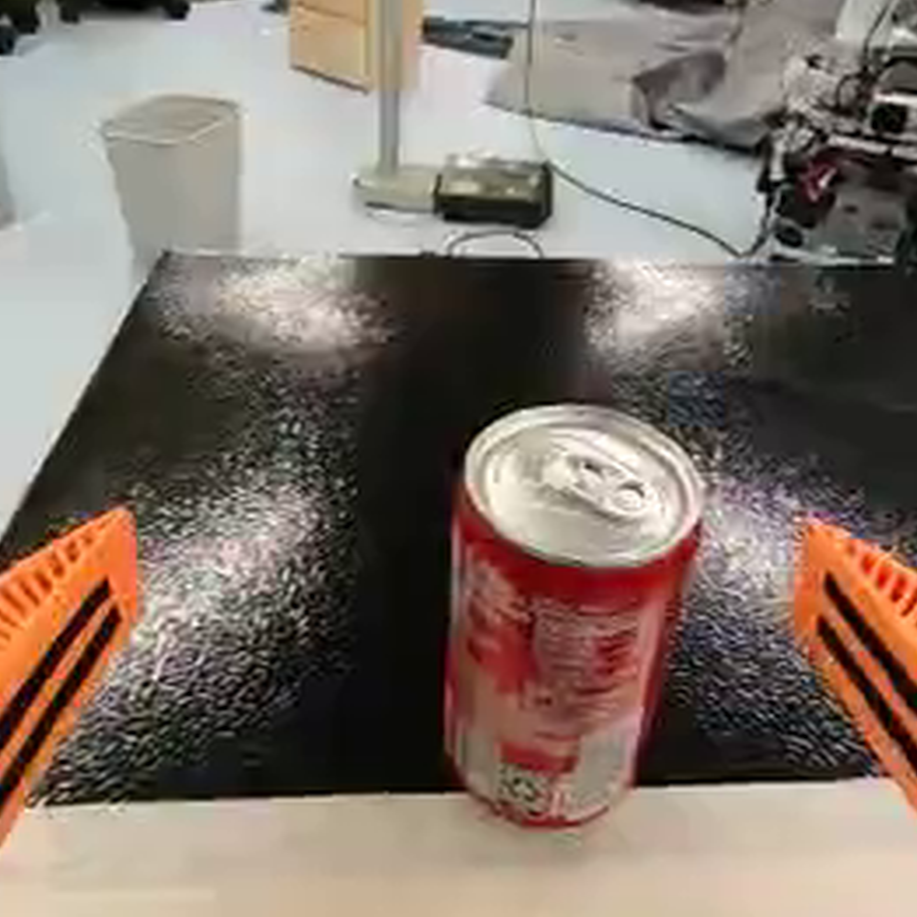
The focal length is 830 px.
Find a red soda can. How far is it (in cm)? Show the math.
Position in the image: (568, 649)
Opposite edges: (453, 589), (670, 644)
Apparent size = √((670 − 453)² + (644 − 589)²) = 224 px
Actual size ≈ 5.3 cm
Distance = focal length × actual size / apparent size = 830 × 5.3 / 224 = 19.6 cm
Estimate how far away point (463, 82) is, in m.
3.811
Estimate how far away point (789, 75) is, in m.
2.240
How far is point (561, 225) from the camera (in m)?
2.543
